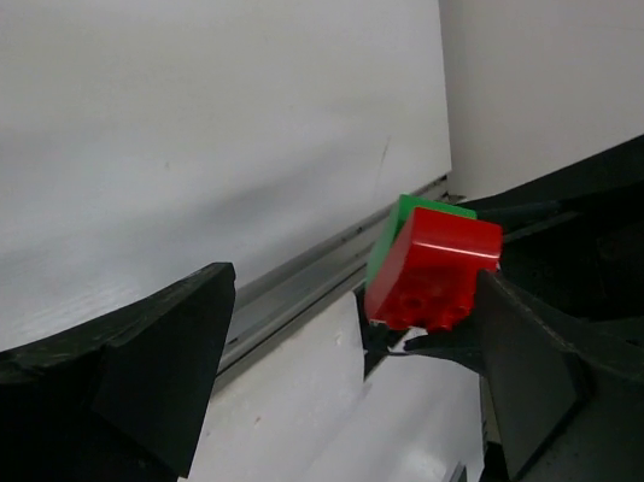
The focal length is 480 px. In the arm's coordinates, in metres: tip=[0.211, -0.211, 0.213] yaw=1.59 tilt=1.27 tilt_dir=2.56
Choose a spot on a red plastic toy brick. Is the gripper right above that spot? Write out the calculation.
Red plastic toy brick: at (422, 288)
Going straight down, the gripper lands at: (24, 258)
Error right in the picture ≈ 0.026 m
Error up in the picture ≈ -0.005 m
Picture right, in the arm's axes = (cos(yaw), sin(yaw)) = (cos(1.59), sin(1.59)) = (-0.019, 1.000)
Picture up, in the arm's axes = (-sin(yaw), cos(yaw)) = (-1.000, -0.019)
Move = error right × picture right + error up × picture up = 0.026 × (-0.019, 1.000) + (-0.005) × (-1.000, -0.019) = (0.005, 0.026) m
Goal = tip + move = (0.211, -0.211) + (0.005, 0.026) = (0.216, -0.185) m
Distance to move = √(0.005² + 0.026²) = 0.026 m
Lined up (within 0.02 m)? 0.026 ≥ 0.02, so no
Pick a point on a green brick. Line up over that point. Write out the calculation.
Green brick: at (438, 206)
Going straight down, the gripper lands at: (24, 258)
Error right in the picture ≈ 0.040 m
Error up in the picture ≈ 0.024 m
Picture right, in the arm's axes = (cos(yaw), sin(yaw)) = (cos(1.59), sin(1.59)) = (-0.019, 1.000)
Picture up, in the arm's axes = (-sin(yaw), cos(yaw)) = (-1.000, -0.019)
Move = error right × picture right + error up × picture up = 0.040 × (-0.019, 1.000) + 0.024 × (-1.000, -0.019) = (-0.025, 0.040) m
Goal = tip + move = (0.211, -0.211) + (-0.025, 0.040) = (0.186, -0.171) m
Distance to move = √((-0.025)² + 0.040²) = 0.047 m
Lined up already (within 0.02 m)? 0.047 ≥ 0.02, so no
